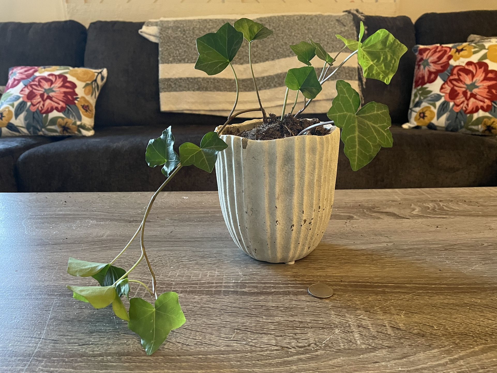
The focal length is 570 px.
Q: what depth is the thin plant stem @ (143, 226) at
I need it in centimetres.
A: Approx. 57.8 centimetres.
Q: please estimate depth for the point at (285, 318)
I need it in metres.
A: Approx. 0.550 metres.
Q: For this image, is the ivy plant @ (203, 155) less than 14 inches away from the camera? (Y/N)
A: N.
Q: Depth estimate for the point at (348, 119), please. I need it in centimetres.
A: Approx. 54.9 centimetres.
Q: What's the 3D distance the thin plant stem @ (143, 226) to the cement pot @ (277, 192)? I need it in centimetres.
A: Approx. 14.3 centimetres.
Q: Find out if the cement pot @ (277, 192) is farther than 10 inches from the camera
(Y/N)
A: Y.
